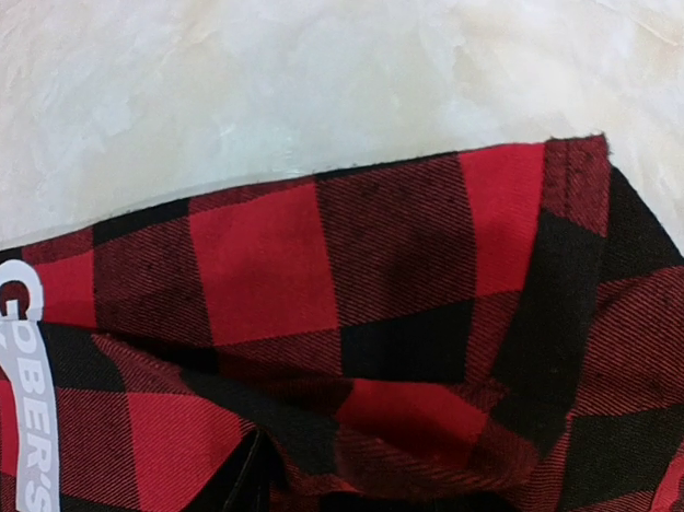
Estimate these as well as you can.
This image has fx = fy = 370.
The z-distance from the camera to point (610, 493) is 7.8 cm.
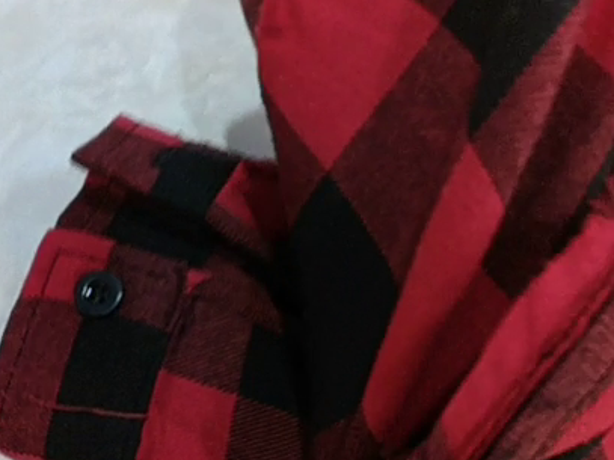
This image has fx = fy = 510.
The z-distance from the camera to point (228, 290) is 12.3 cm.
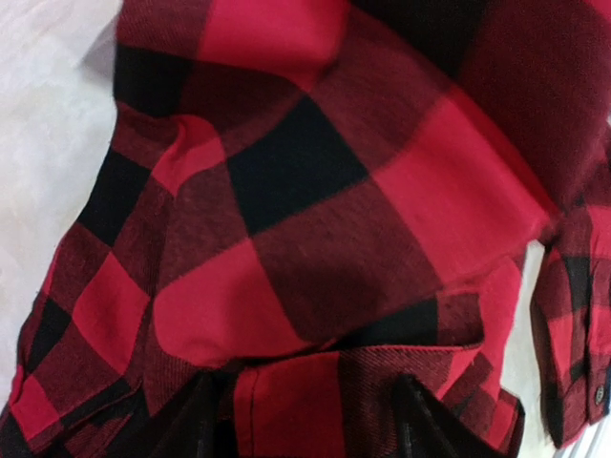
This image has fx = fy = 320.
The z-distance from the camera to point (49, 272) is 11.7 cm.
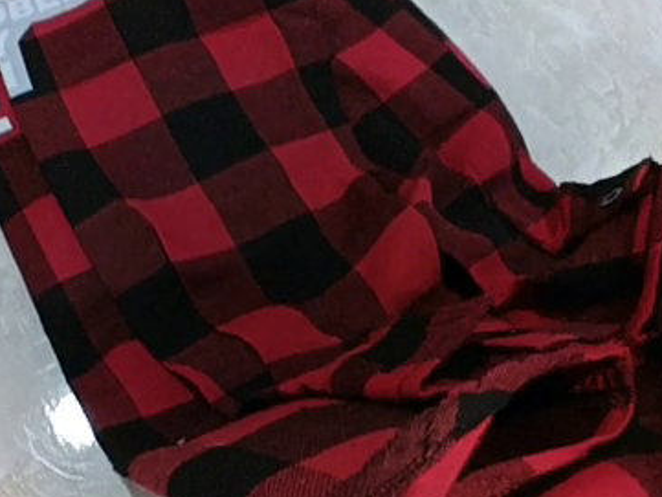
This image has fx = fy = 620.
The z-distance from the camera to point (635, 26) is 47.7 cm.
